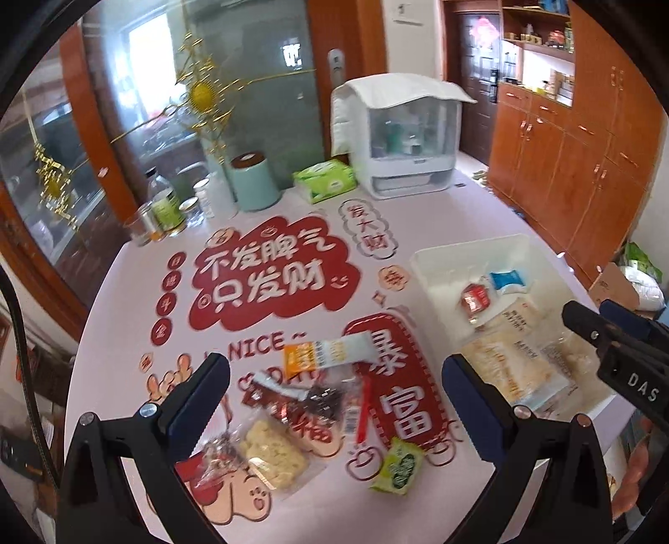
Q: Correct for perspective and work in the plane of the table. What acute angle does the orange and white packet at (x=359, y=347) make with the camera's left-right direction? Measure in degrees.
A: About 9°.
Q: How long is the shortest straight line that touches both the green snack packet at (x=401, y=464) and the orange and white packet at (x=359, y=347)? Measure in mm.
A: About 101 mm.
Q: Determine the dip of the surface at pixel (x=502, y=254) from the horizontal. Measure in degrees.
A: About 83°.
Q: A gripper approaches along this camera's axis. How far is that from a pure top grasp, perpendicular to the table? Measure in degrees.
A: About 44°.
